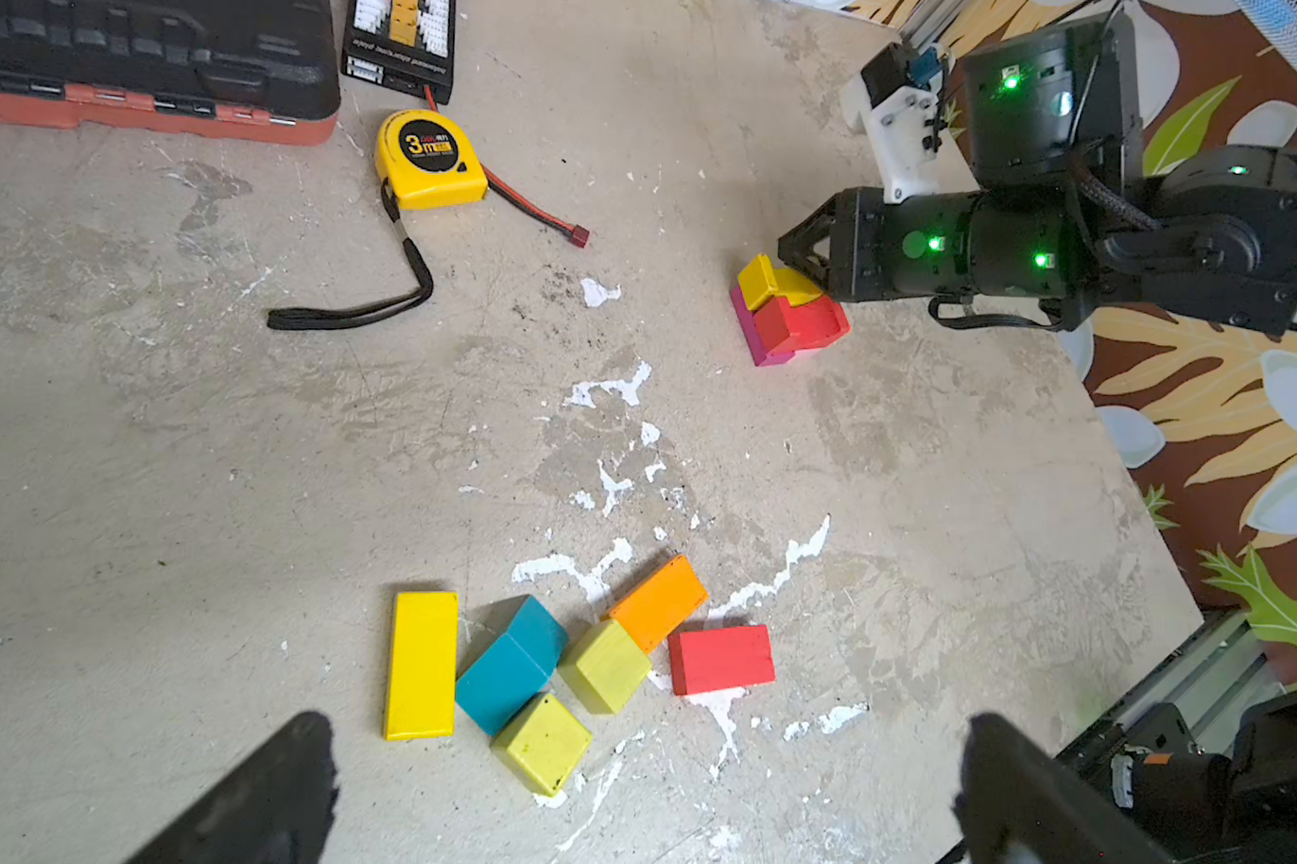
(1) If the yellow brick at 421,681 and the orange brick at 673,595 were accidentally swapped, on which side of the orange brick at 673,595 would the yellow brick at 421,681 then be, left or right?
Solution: right
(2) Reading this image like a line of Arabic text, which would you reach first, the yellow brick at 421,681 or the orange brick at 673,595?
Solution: the orange brick
